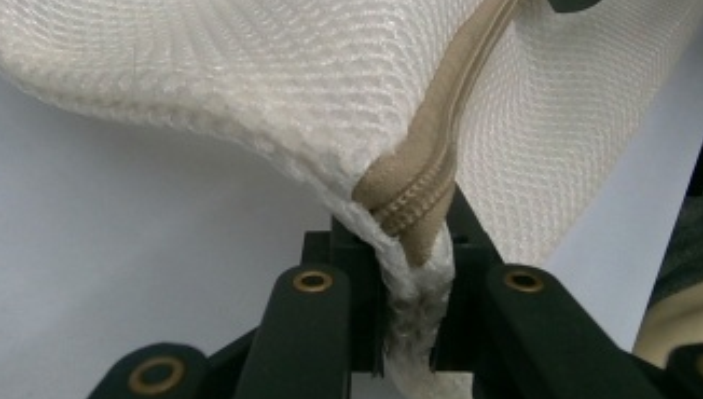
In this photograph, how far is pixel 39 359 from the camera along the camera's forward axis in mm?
103

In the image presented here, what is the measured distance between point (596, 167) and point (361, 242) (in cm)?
11.8

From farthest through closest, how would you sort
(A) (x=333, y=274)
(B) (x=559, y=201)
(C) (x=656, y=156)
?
1. (C) (x=656, y=156)
2. (B) (x=559, y=201)
3. (A) (x=333, y=274)

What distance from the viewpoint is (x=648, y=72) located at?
194 mm

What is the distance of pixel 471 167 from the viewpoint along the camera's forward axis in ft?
0.44

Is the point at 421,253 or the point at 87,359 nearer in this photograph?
the point at 421,253

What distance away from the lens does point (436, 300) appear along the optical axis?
7.7 centimetres

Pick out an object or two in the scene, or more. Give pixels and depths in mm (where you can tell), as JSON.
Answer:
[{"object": "zipper", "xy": [447, 128]}, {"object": "mesh laundry bag", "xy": [242, 42]}, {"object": "table", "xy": [48, 246], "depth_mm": 114}]

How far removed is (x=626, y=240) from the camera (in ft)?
0.53

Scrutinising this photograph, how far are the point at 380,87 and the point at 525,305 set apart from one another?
0.139 ft

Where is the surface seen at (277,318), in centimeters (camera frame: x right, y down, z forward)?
(-1.0, 1.6, 6.4)

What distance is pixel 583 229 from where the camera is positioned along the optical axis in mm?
156

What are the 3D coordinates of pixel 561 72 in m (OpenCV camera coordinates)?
(0.077, -0.047, 0.170)

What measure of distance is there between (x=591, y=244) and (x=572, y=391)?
0.380ft

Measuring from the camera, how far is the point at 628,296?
0.15 meters

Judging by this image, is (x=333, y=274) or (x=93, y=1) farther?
(x=93, y=1)

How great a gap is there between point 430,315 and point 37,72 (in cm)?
9.1

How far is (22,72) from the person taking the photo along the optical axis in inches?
3.67
